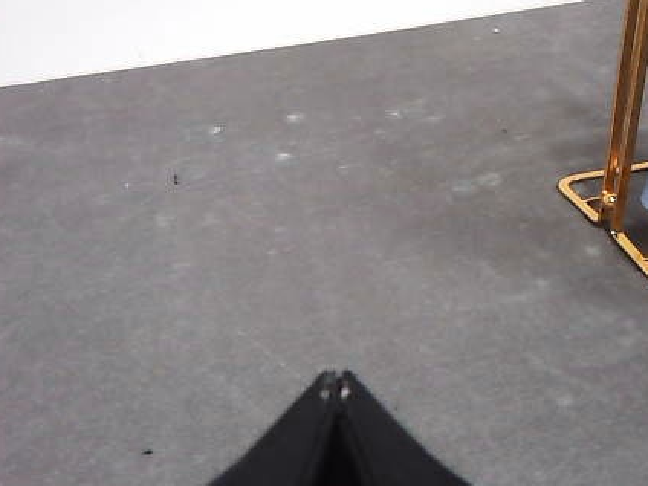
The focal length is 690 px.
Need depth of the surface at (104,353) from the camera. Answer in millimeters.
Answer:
about 331 mm
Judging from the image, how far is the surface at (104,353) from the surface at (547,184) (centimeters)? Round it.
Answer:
about 27 cm
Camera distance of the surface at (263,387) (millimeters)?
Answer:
about 301 mm
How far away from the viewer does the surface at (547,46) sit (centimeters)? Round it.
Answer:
about 62 cm
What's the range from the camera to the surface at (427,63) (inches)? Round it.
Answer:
about 25 in
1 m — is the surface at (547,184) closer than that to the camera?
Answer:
yes
